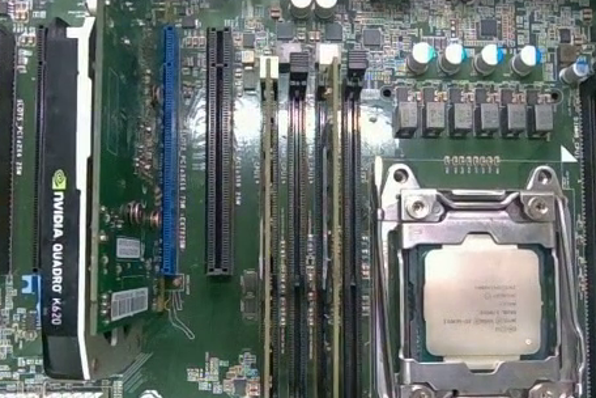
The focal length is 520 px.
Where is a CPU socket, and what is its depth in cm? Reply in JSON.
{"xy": [480, 338], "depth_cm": 18.7}
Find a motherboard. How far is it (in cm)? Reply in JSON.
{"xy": [238, 183], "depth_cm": 19.3}
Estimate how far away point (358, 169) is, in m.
0.194
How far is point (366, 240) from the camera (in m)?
0.194
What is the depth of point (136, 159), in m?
0.149
